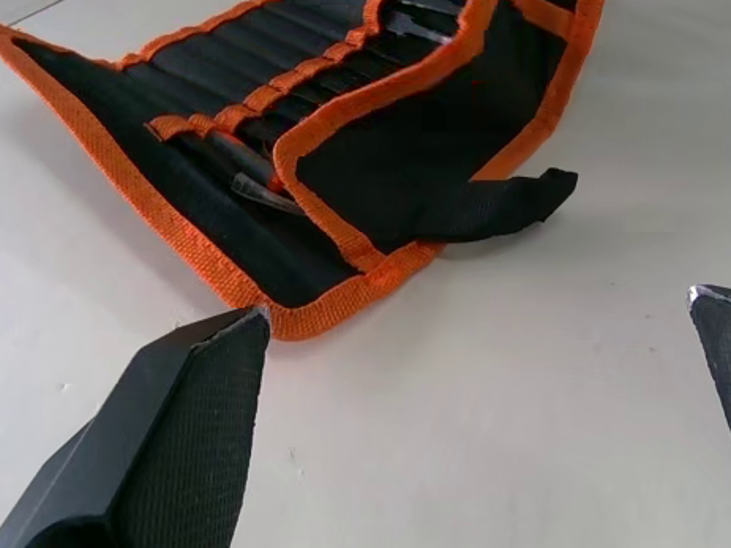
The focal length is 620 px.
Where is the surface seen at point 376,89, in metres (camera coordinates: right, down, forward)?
(0.004, -0.066, 0.220)

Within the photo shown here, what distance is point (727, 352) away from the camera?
8.7 cm

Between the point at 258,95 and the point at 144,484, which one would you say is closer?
the point at 144,484

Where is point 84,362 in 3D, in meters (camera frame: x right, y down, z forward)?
(-0.079, 0.025, 0.183)

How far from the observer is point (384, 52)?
26.1 centimetres

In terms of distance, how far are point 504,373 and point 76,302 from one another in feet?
0.425

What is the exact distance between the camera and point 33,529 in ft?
0.191

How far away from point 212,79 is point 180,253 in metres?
0.098

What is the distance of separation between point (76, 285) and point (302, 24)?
15.3cm

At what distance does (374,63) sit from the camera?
258 mm

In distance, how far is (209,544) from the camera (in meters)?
0.078

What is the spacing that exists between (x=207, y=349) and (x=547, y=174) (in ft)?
0.489

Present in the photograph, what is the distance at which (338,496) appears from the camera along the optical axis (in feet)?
0.512

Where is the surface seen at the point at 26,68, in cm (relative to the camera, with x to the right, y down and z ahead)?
(-11.0, -6.7, 20.8)

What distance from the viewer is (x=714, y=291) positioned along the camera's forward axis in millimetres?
92

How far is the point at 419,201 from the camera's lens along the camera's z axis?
20.9cm

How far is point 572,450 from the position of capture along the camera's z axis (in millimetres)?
159

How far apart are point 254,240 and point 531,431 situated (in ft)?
0.329

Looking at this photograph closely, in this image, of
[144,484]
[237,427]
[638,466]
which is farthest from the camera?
[638,466]

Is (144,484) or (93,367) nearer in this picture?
(144,484)

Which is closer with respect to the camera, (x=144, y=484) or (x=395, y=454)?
(x=144, y=484)

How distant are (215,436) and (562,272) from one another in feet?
0.466

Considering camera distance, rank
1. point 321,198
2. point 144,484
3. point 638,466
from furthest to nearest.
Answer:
point 321,198
point 638,466
point 144,484
